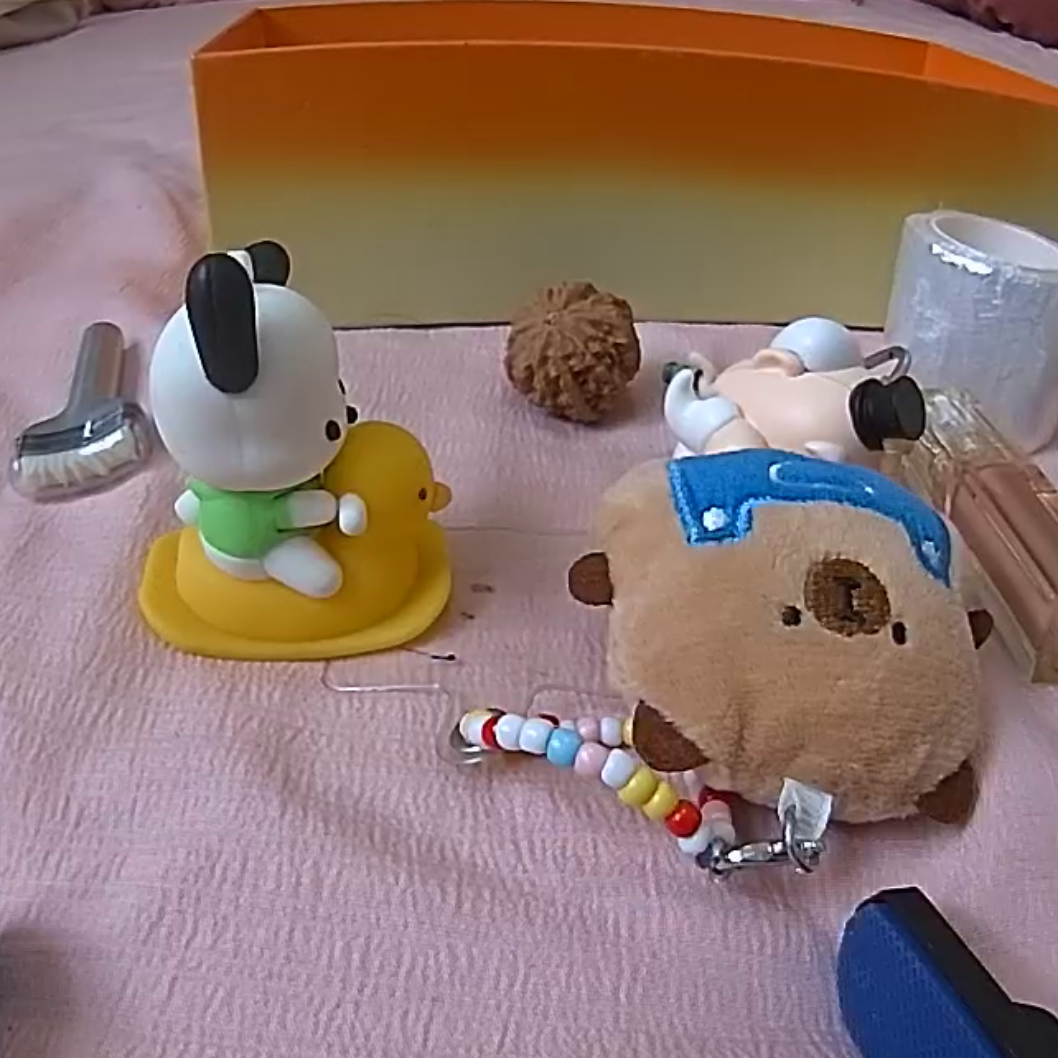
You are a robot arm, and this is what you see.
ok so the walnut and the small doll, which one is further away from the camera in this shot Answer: walnut
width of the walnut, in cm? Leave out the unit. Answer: 2.7
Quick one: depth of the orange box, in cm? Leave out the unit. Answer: 20.1
